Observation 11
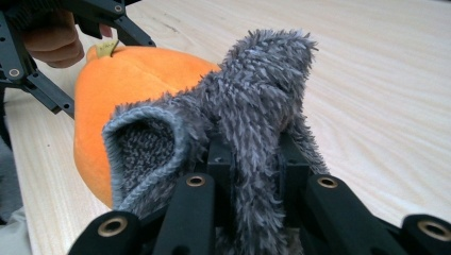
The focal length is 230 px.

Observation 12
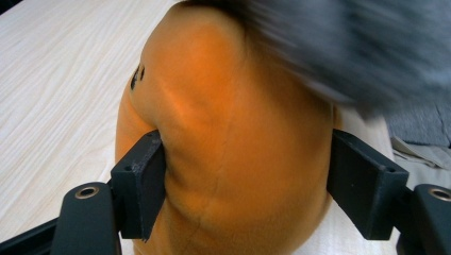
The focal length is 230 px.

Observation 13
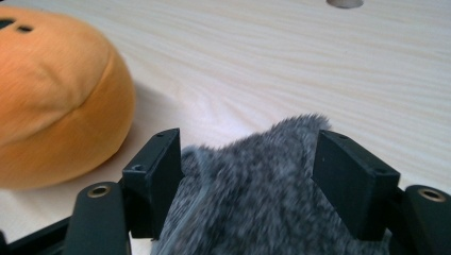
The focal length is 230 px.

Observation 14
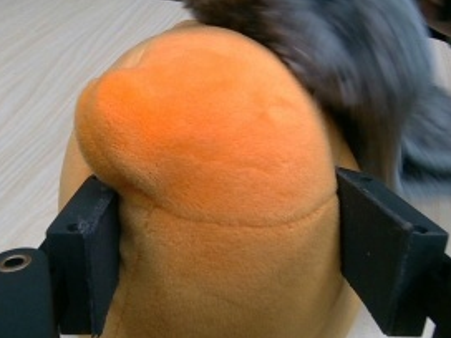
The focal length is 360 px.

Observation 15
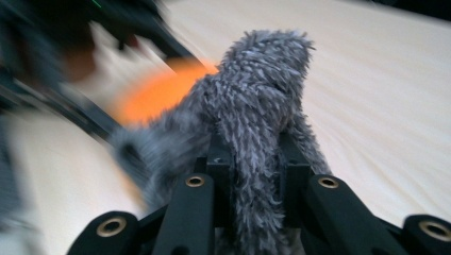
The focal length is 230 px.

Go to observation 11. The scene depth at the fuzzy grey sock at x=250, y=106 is 8.1 cm.
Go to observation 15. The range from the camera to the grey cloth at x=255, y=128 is 7.9 cm.
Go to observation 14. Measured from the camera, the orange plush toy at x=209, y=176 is 7.8 cm away.
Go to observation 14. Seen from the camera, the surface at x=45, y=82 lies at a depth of 31.4 cm.
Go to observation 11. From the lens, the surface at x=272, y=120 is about 8.2 cm away.
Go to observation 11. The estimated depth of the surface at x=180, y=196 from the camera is 6.2 cm.
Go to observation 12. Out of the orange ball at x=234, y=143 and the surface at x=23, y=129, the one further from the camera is the surface at x=23, y=129.
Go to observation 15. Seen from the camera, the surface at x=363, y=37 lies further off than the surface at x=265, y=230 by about 29.3 cm.
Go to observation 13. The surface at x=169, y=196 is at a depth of 8.1 cm.
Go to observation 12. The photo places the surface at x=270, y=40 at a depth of 6.9 cm.
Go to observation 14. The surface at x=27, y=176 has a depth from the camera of 23.4 cm.
